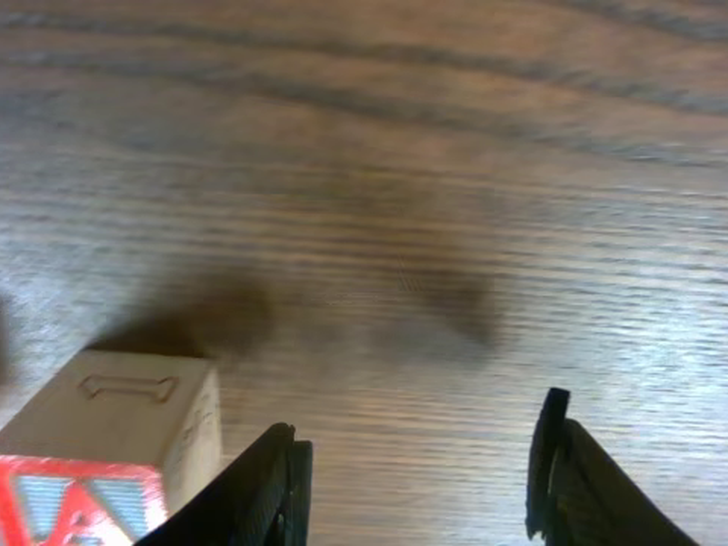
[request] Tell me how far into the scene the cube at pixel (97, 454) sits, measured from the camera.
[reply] 0.087 meters
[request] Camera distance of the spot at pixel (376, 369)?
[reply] 0.110 meters
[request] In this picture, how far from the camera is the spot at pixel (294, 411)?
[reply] 0.116 meters
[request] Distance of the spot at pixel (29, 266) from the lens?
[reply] 0.102 meters
